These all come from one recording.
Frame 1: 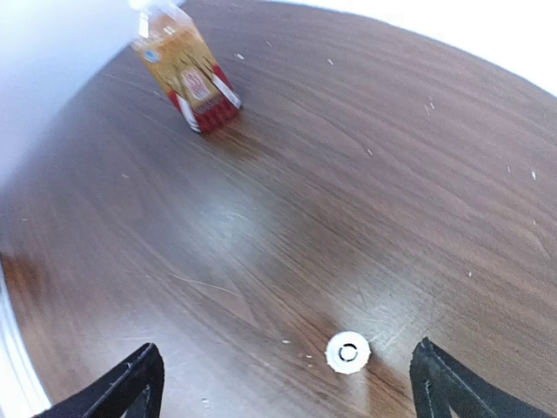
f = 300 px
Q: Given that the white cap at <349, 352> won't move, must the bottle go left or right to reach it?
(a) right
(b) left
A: a
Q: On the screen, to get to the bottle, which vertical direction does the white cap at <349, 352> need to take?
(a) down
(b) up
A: b
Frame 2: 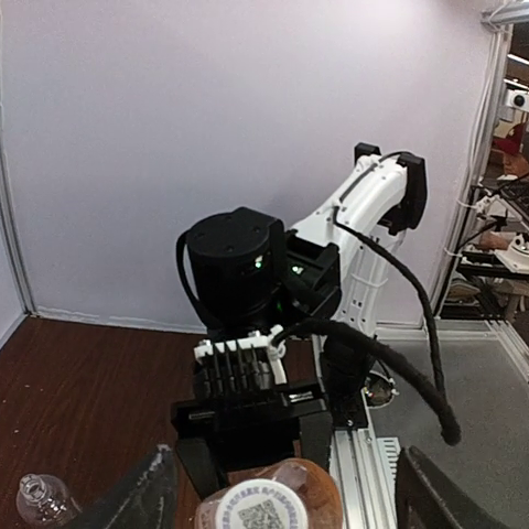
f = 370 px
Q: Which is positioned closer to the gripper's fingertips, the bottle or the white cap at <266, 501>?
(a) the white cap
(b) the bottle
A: a
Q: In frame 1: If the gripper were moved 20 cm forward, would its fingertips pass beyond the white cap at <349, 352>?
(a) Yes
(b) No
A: a
